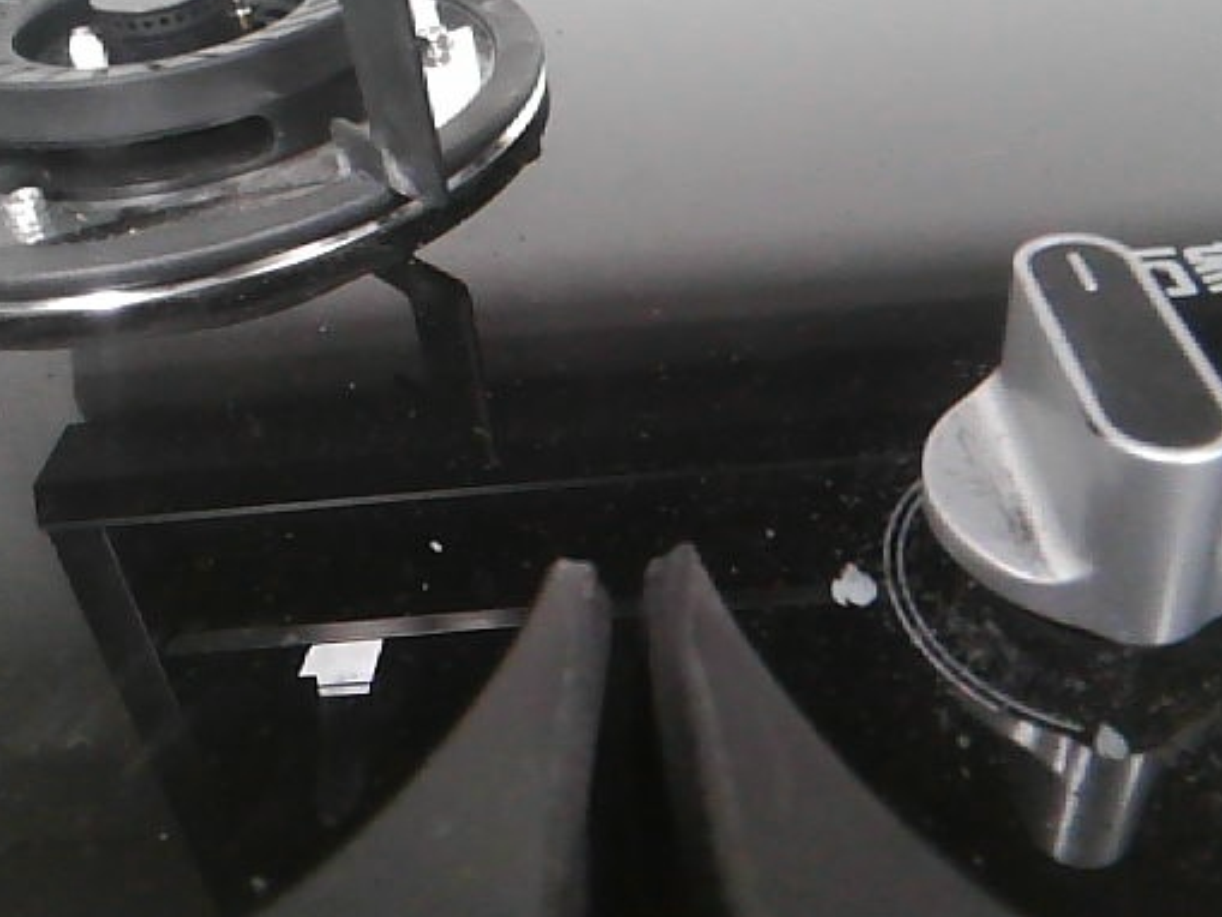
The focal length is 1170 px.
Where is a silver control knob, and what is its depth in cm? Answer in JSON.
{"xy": [1095, 486], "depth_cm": 13.5}
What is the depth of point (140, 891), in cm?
13.8
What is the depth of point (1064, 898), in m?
0.13
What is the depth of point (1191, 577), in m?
0.14
